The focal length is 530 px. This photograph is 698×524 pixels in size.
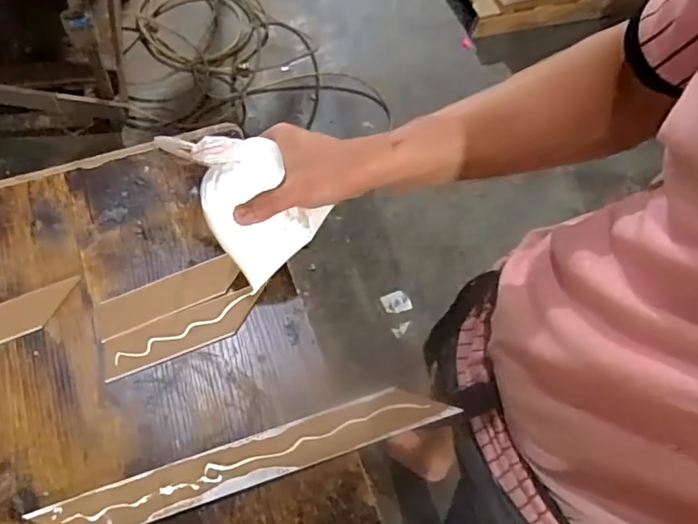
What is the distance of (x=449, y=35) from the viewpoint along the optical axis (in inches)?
87.15

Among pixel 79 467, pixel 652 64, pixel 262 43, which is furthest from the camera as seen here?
pixel 262 43

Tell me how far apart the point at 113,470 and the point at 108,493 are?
0.061 feet

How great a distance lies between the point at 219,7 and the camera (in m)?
2.015

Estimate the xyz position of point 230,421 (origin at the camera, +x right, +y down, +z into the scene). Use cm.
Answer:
(-10.9, 14.4, 46.3)

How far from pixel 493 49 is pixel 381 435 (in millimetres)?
2132

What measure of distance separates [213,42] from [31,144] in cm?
77.5

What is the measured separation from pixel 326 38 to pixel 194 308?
186.3cm

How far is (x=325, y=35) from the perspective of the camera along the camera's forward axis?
212.1cm

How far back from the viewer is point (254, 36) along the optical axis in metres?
1.994

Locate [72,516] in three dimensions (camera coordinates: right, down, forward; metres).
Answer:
(-0.230, 0.212, 0.402)

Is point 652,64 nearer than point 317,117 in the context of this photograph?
Yes

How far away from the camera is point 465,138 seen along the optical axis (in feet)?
1.542

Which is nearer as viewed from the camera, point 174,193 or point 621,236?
point 621,236

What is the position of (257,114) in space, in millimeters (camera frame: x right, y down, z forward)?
(-338, -536, 1879)

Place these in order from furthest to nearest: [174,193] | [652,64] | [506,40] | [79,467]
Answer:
1. [506,40]
2. [174,193]
3. [79,467]
4. [652,64]

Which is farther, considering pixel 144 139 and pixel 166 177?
pixel 144 139

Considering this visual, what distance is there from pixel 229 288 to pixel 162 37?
1741mm

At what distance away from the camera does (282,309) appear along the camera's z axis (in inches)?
19.94

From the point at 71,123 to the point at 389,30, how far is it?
1.297 meters

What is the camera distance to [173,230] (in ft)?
1.727

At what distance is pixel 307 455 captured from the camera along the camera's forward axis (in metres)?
0.448

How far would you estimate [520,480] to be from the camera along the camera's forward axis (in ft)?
1.823
